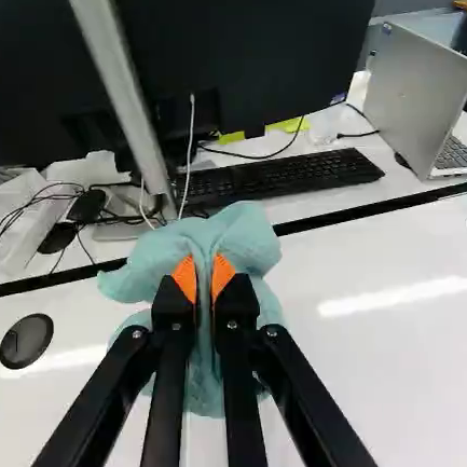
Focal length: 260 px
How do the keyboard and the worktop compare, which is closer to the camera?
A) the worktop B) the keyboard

A

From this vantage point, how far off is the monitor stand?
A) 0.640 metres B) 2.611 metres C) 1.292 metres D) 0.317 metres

D

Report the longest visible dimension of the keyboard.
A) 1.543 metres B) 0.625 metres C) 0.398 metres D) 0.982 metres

C

